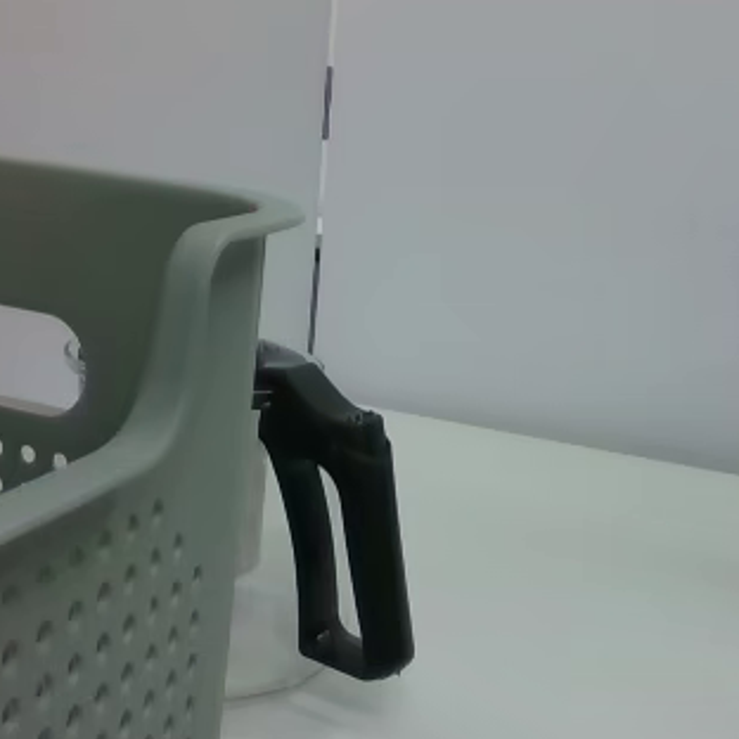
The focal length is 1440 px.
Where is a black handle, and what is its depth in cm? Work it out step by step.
Location: (316, 432)
Endpoints: (310, 360), (369, 679)
Span in pixels = sqrt((369 - 310)^2 + (679 - 360)^2) = 324 px
Real span ≈ 11.2 cm
Depth = focal length * real span / span in pixels = 1440 * 11.2 / 324 = 49.8 cm
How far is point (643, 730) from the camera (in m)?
0.527
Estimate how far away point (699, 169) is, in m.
0.833
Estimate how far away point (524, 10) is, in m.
0.839
